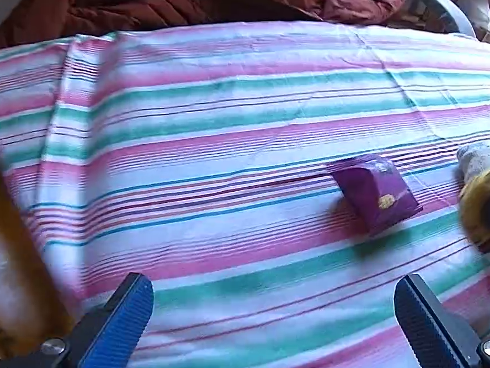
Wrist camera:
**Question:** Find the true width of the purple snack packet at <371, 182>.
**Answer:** 4.2 centimetres

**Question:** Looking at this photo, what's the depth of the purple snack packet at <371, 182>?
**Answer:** 22.7 centimetres

